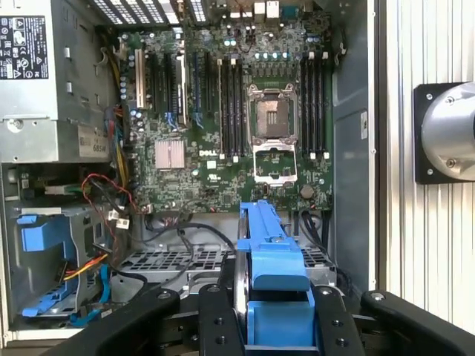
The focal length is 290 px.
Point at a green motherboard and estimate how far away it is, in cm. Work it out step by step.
Position in the image: (226, 100)
Opposite edges: (124, 114), (330, 109)
Span in the image = √((330 − 124)² + (114 − 109)²) = 206 px
True span ≈ 31.5 cm
Depth = focal length × true span / span in the image = 290 × 31.5 / 206 = 44.3 cm
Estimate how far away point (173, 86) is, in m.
0.44
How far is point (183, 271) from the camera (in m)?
0.38
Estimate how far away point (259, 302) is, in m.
0.09
